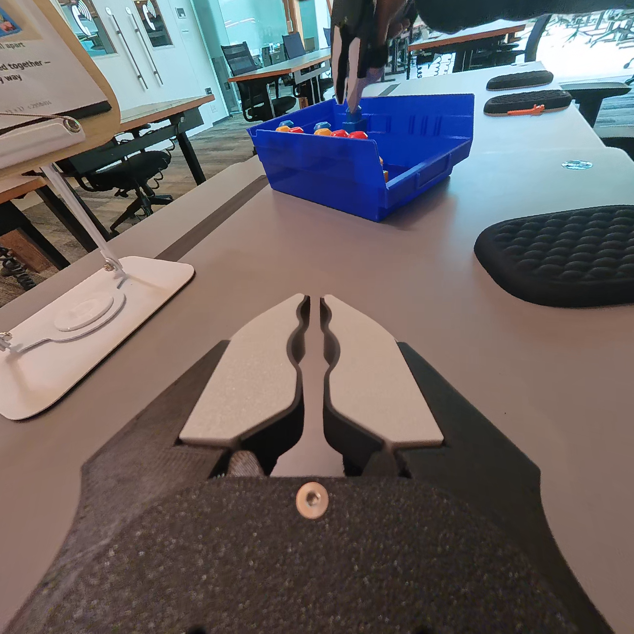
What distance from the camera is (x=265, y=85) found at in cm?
271.2

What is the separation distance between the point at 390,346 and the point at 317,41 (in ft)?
22.591

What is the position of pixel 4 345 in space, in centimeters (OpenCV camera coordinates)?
(-32.2, 3.0, 27.4)

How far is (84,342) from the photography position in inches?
11.13

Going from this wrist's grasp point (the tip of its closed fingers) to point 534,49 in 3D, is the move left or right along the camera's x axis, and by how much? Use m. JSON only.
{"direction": "right", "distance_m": 1.623}

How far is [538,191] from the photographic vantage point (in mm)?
360

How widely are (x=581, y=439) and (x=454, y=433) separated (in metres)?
0.161

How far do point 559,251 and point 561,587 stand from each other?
0.291 m

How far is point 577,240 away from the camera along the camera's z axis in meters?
0.250

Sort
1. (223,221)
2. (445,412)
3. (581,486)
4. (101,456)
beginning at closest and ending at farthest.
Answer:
(445,412), (581,486), (101,456), (223,221)

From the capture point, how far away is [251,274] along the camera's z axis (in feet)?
1.085

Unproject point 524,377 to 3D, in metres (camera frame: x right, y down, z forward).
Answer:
(0.147, 0.043, 0.189)

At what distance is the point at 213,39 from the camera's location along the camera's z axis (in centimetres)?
473.5

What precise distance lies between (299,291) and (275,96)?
4191 mm

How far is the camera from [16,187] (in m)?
1.074

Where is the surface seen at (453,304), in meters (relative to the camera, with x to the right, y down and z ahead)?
(0.126, -0.011, 0.246)

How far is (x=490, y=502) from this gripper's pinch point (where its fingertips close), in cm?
10.8

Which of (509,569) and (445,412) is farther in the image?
(445,412)

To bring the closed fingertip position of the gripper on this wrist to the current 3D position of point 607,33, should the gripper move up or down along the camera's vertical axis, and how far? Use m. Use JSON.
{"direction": "up", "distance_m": 3.936}

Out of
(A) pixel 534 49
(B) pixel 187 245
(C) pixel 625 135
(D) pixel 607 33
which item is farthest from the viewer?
(D) pixel 607 33

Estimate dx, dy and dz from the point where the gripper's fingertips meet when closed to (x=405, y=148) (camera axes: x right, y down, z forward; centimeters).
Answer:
(15.7, -28.8, 32.5)

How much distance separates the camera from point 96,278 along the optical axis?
37.4 centimetres

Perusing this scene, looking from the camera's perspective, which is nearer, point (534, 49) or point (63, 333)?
point (63, 333)

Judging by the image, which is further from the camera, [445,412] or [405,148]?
[405,148]

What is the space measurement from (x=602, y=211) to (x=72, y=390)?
552 millimetres

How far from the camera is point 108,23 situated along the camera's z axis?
358.4 cm

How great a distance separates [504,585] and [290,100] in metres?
3.959
